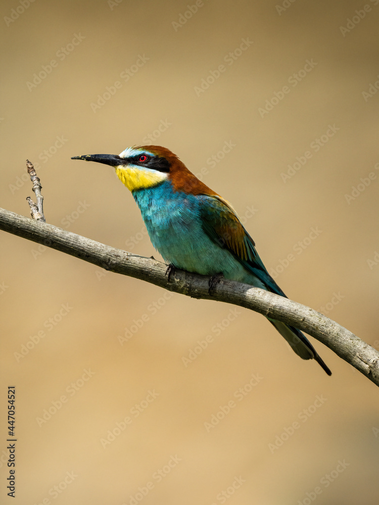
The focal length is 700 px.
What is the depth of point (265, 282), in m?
0.566
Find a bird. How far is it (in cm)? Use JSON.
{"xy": [196, 226], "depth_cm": 53.6}
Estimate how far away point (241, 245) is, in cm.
55.7
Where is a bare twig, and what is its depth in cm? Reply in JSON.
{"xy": [38, 195], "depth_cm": 49.3}
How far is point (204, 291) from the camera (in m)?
0.505
